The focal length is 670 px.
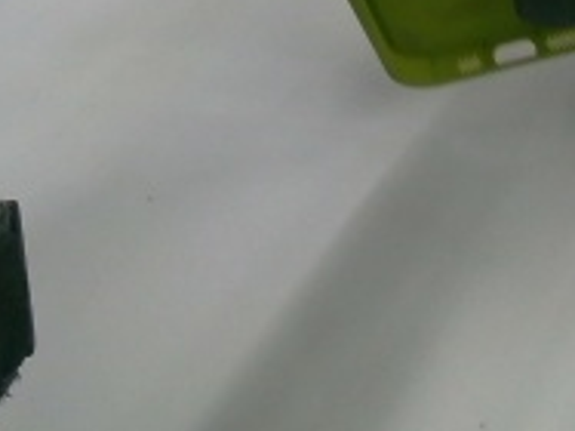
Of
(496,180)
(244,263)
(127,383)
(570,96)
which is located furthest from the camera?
(570,96)

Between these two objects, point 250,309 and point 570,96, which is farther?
point 570,96

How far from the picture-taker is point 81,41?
10.02 inches

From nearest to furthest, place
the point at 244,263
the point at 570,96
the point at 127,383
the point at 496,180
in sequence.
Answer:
the point at 127,383, the point at 244,263, the point at 496,180, the point at 570,96

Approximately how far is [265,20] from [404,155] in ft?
0.267

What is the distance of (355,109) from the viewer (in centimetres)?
25.1

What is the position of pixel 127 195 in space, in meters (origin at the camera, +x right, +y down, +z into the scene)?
(-0.053, -0.007, 0.224)

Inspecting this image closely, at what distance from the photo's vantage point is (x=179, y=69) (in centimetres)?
25.2

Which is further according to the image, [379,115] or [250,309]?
[379,115]

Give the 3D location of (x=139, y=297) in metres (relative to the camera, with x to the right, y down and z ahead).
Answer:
(-0.045, 0.025, 0.208)

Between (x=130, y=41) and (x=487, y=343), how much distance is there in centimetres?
17.0

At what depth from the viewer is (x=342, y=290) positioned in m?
0.215

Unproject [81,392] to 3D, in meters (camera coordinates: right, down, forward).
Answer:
(-0.059, 0.050, 0.193)

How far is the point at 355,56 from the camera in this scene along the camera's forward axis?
26.4cm

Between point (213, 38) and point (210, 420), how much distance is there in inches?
5.72

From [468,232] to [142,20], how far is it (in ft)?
0.491

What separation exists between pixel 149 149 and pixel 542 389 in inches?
5.94

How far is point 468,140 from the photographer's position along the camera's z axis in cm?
25.0

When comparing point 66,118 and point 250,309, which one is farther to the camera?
point 66,118

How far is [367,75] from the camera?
26.0 cm

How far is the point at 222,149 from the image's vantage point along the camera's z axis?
23.7cm

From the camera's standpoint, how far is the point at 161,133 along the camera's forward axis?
0.779 feet

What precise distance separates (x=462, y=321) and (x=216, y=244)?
0.083 meters
